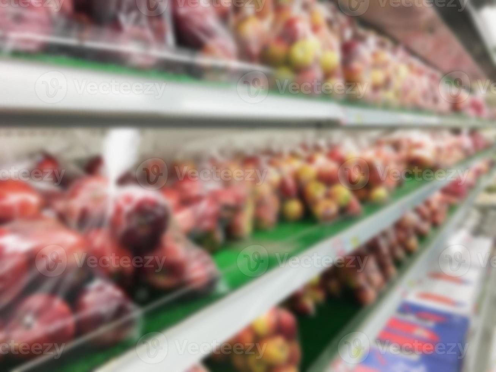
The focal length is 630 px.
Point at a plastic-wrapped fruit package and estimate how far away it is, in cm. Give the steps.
Pixel: (139, 234)
Opposite edges: (68, 192), (215, 276)
Size in the image = sqrt((215 - 68)^2 + (276 - 192)^2) = 169 px
Real size ≈ 22.0 cm
Depth = focal length * real size / size in the image = 630 * 22.0 / 169 = 82.0 cm
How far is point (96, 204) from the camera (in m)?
0.808
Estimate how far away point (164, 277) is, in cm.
82.7
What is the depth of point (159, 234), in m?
0.825
